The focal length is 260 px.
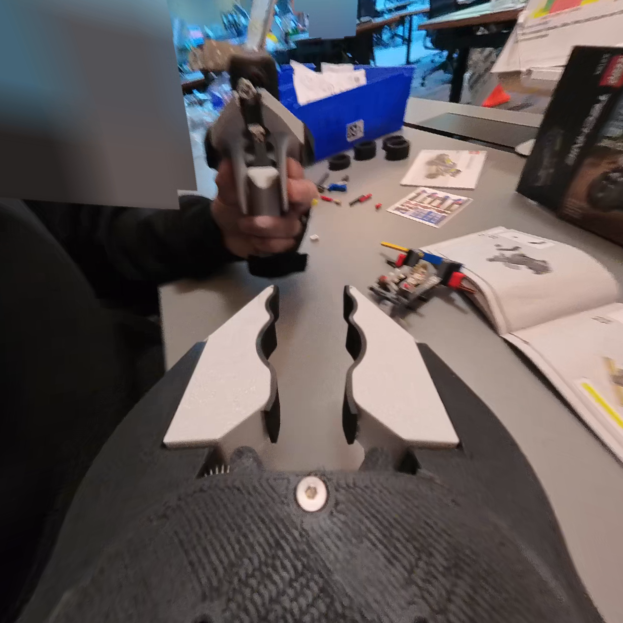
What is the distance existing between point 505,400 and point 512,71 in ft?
1.501

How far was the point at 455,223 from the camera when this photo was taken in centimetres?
32.8

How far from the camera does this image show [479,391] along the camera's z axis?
0.191 metres

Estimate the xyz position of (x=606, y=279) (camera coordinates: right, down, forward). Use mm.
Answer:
(245, -26, 216)

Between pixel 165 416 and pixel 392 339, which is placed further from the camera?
pixel 392 339

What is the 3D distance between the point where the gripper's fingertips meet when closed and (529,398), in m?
0.172

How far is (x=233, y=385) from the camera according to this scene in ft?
0.249

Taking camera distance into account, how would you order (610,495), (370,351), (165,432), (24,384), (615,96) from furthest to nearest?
(615,96) → (24,384) → (610,495) → (370,351) → (165,432)

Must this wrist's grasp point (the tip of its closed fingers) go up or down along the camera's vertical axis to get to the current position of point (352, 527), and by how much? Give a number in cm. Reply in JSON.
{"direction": "down", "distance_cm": 5.2}

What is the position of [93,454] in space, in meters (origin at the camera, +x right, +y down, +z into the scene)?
(-0.155, 0.102, 0.186)

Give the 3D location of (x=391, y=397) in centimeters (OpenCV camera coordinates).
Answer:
(2.2, 2.4, 7.3)

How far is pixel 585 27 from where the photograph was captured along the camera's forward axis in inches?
11.85

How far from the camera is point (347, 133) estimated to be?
1.744ft

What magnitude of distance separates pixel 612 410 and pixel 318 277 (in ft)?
0.822

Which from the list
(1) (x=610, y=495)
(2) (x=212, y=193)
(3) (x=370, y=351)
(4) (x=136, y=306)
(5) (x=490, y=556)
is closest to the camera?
(5) (x=490, y=556)

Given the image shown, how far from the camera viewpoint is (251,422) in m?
0.068

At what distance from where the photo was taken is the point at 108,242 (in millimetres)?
324

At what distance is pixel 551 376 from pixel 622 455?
0.051 m

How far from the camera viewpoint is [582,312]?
21.6 cm

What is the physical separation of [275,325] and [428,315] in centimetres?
14.6

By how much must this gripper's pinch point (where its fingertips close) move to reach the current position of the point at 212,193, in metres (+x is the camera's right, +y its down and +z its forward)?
(-0.195, -0.216, 0.360)

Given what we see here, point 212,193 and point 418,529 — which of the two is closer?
point 418,529

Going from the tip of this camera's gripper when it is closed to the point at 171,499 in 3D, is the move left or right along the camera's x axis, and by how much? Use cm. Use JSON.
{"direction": "left", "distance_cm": 2.6}

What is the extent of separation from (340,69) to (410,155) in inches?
13.02

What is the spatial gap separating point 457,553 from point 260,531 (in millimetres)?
33

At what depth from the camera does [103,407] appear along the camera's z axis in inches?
8.20

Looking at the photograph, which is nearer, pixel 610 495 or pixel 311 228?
pixel 610 495
